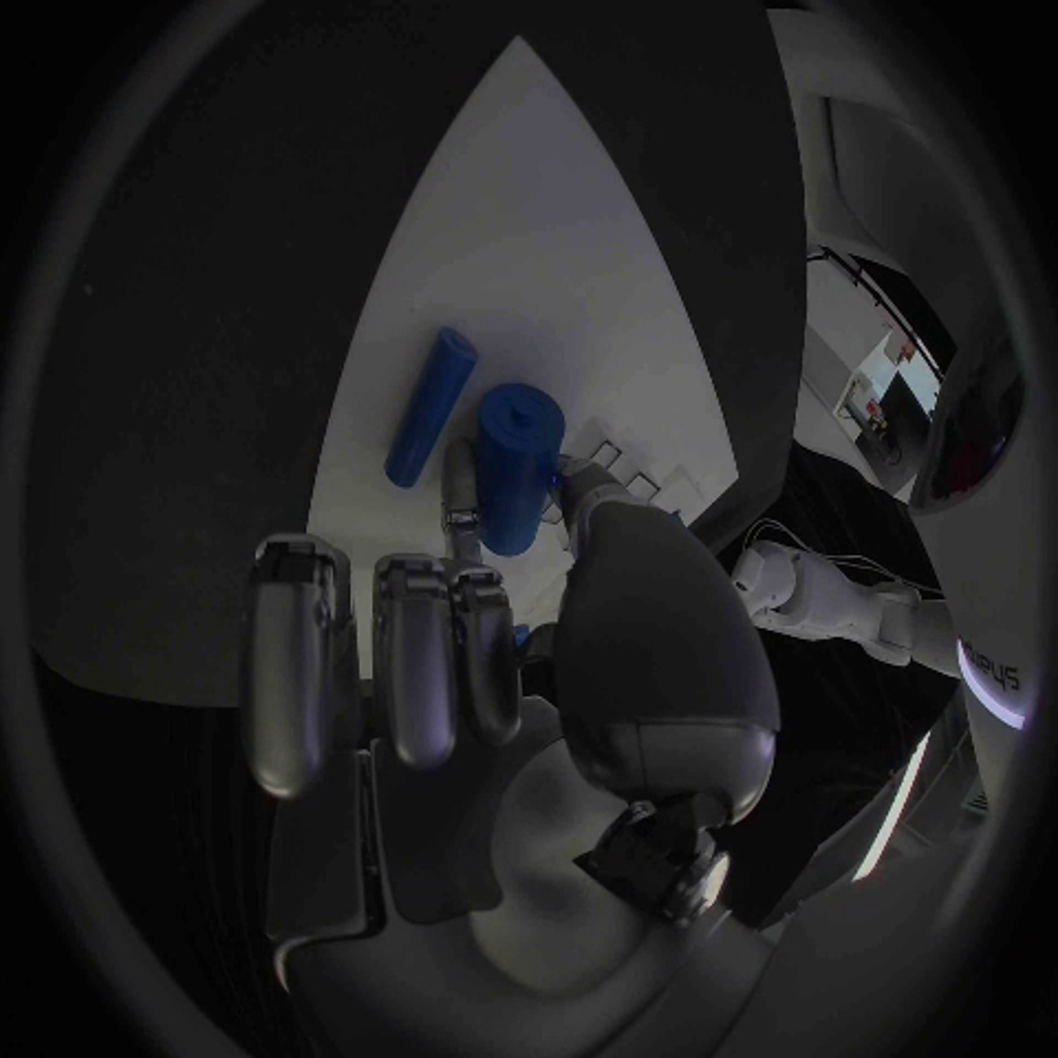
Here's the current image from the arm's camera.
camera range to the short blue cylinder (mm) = 103
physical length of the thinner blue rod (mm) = 51
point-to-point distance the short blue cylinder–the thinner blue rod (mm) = 33
